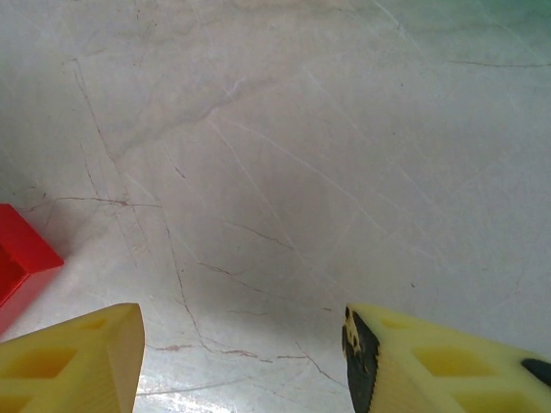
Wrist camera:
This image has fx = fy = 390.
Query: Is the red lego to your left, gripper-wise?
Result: Yes.
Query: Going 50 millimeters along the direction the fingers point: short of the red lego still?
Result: No.
